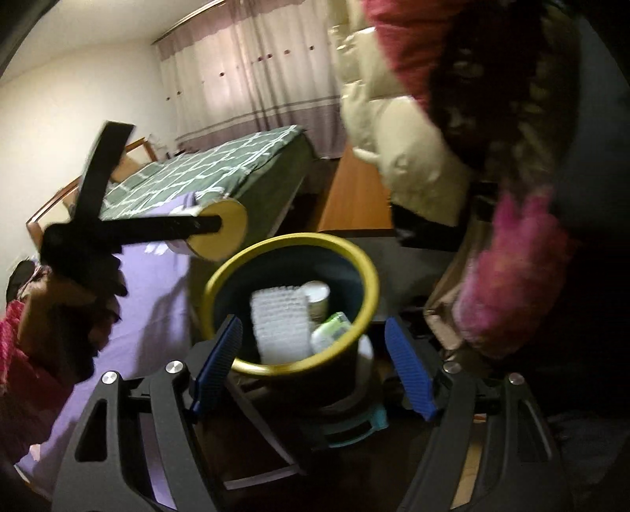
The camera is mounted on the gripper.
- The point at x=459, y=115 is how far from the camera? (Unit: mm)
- Roughly 118mm from the viewpoint.
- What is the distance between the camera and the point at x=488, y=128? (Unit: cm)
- Estimated at 11.3cm.
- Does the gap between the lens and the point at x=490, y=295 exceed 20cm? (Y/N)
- N
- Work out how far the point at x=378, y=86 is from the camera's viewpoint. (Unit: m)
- 0.196m.
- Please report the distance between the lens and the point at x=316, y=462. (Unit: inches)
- 23.5in or so.
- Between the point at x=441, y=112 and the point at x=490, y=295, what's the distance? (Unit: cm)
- roughly 13.4cm
